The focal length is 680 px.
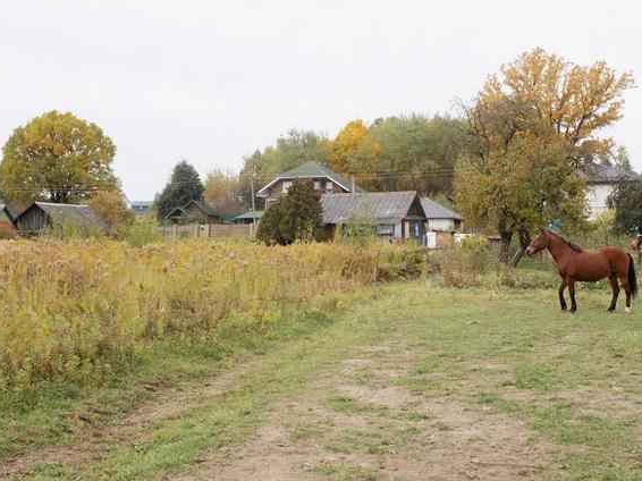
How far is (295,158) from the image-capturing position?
7959 cm

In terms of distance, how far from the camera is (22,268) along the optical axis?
991 cm

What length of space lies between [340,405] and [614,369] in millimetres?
3588

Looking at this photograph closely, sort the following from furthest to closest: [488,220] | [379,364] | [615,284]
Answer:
[488,220] → [615,284] → [379,364]

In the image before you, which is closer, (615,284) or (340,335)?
(340,335)

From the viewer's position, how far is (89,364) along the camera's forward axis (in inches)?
298

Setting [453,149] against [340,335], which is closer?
[340,335]

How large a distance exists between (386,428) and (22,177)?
208ft

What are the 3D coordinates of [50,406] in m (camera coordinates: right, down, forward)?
(-2.58, 1.59, 6.68)

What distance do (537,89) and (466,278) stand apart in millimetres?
27198

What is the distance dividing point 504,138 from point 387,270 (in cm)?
1597

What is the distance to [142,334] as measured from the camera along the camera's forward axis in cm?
932

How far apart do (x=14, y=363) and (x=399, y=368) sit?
4.40m

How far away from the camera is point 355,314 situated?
14.4 meters

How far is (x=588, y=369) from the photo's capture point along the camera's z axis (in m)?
8.07

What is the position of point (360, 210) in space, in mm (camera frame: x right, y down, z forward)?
(2668, -2037, 46128)

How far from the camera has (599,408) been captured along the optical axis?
6203mm

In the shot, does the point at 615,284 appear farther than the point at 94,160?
No

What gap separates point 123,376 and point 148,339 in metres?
1.37

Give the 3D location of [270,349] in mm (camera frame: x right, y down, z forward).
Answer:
(-761, 1664, 10446)

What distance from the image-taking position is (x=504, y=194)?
2928 cm

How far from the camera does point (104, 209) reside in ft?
134

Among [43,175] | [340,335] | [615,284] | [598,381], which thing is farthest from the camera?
[43,175]
